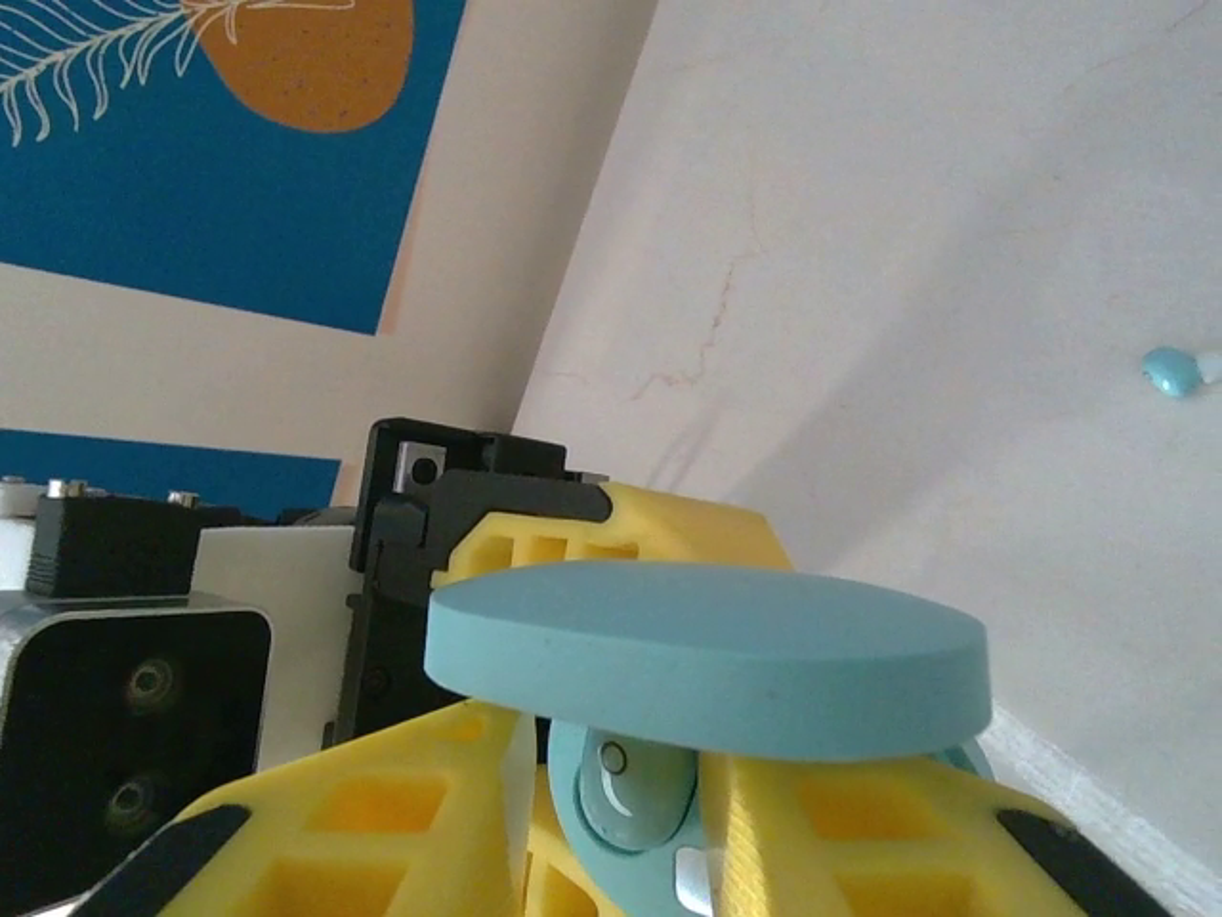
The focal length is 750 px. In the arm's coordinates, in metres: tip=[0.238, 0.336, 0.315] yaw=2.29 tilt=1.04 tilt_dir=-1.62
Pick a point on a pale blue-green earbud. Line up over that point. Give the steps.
Pale blue-green earbud: at (634, 784)
Spot straight below the gripper: (630, 725)
Gap right in the picture ≈ 0.000 m
Gap up in the picture ≈ -0.008 m
Picture right, in the arm's axes = (cos(yaw), sin(yaw)) = (cos(2.29), sin(2.29)) = (-0.659, 0.752)
Picture up, in the arm's axes = (-sin(yaw), cos(yaw)) = (-0.752, -0.659)
Move = gap right · picture right + gap up · picture up = 0.000 · (-0.659, 0.752) + (-0.008) · (-0.752, -0.659) = (0.006, 0.005) m
Goal = tip + move = (0.238, 0.336) + (0.006, 0.005) = (0.244, 0.341) m
Length of the move = √(0.006² + 0.005²) = 0.008 m
Lined up before moving (within 0.02 m)? 0.008 < 0.02, so yes
